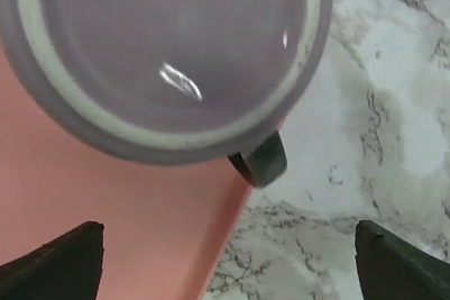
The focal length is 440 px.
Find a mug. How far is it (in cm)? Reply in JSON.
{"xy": [164, 24], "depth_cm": 10.3}
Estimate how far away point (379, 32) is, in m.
0.218
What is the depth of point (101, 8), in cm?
9.7
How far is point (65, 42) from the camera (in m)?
0.097
